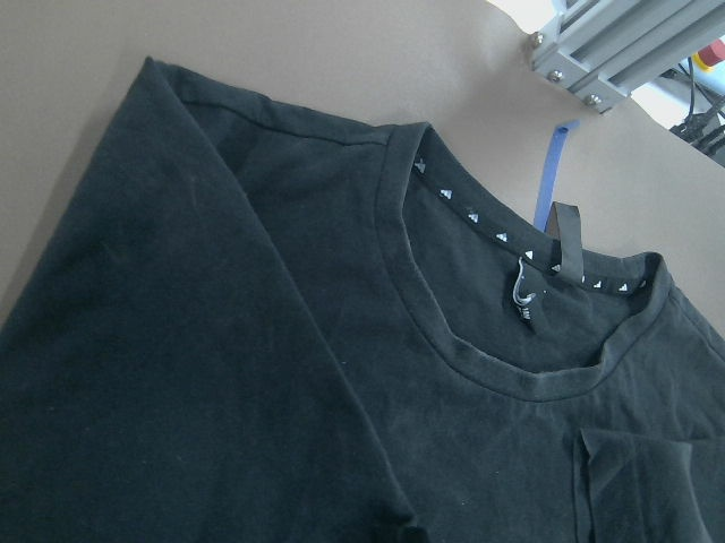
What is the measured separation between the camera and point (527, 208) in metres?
0.32

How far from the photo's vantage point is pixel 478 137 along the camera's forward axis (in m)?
0.32

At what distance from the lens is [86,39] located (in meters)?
0.23

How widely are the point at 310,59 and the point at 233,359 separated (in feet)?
0.53

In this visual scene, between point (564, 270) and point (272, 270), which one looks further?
point (564, 270)

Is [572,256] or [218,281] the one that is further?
[572,256]

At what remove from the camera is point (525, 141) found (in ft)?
1.08

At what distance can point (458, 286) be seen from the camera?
281mm

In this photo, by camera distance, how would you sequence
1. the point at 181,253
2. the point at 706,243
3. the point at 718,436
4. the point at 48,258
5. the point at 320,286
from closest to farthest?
the point at 48,258, the point at 181,253, the point at 320,286, the point at 718,436, the point at 706,243

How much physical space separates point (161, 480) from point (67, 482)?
3.2 cm

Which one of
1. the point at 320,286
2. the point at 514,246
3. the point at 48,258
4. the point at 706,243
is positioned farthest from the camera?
the point at 706,243

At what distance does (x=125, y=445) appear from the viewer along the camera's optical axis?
20.0 centimetres

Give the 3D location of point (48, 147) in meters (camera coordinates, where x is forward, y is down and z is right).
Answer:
(0.215, -0.052, -0.129)

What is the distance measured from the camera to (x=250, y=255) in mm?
238

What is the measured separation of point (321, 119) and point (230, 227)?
0.252ft

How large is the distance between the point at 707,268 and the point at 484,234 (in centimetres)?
19.7

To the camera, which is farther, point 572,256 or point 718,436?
point 718,436

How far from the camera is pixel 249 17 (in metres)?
0.27

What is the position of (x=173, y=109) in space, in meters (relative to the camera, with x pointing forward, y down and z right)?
(0.234, -0.074, -0.084)

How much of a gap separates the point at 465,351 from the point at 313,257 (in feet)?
0.30

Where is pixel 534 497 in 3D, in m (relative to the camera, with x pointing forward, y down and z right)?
(0.270, 0.114, 0.088)

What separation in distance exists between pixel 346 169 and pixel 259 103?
5.2 centimetres

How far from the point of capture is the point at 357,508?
0.22 m
